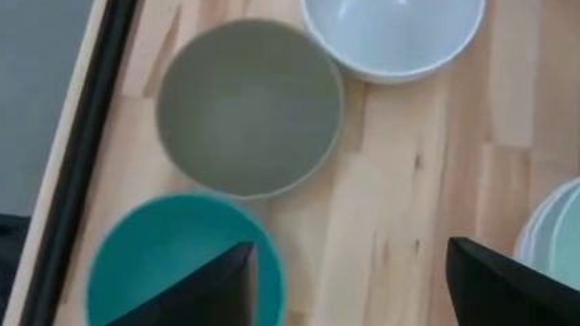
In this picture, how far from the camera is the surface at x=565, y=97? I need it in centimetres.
41.0
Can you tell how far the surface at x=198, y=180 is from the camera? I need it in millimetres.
345
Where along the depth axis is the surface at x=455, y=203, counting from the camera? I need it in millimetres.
396
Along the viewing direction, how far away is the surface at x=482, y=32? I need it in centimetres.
43.3
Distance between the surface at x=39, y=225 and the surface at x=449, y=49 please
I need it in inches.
15.4
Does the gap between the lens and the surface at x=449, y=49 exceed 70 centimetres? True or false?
False.
